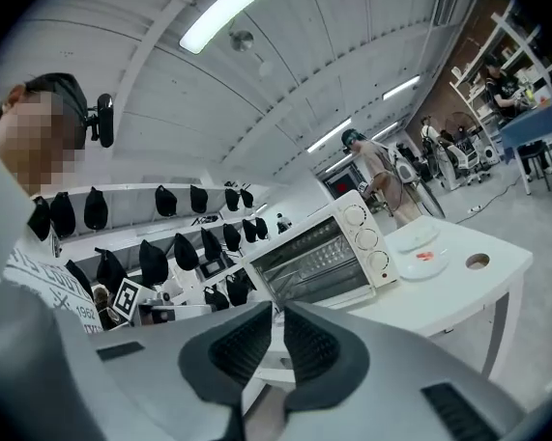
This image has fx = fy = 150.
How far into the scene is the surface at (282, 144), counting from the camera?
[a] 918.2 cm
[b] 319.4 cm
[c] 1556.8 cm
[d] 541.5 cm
[b] 319.4 cm
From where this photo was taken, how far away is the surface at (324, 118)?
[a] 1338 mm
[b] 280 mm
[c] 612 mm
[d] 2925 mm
[d] 2925 mm
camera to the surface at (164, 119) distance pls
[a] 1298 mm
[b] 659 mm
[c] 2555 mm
[a] 1298 mm
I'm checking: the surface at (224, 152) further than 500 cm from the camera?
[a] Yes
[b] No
[b] No
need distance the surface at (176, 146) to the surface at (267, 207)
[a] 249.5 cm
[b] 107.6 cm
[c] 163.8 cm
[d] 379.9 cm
[d] 379.9 cm
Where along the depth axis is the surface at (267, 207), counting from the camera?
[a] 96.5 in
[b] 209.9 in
[b] 209.9 in
